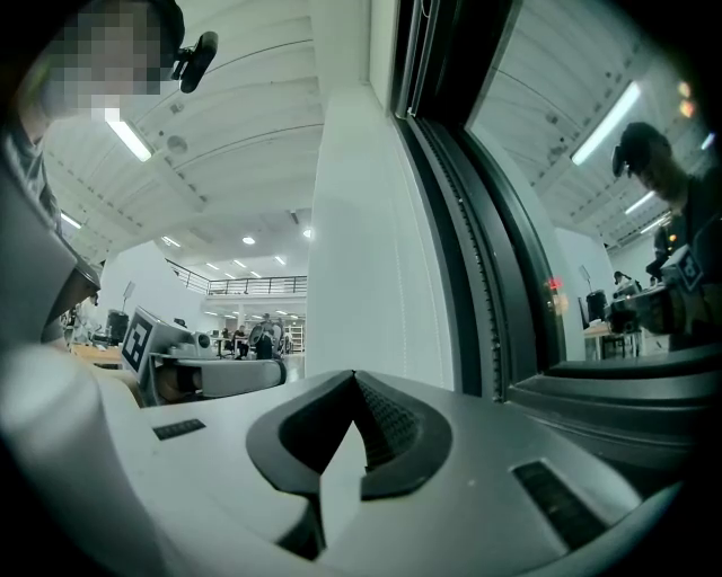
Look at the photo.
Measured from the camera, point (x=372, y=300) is 29.7 centimeters away.
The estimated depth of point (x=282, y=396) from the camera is 6.5 centimeters.
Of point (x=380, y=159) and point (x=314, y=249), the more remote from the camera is point (x=380, y=159).
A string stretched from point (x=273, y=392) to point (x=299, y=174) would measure 195.6 centimeters.
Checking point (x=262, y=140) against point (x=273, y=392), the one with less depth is point (x=273, y=392).
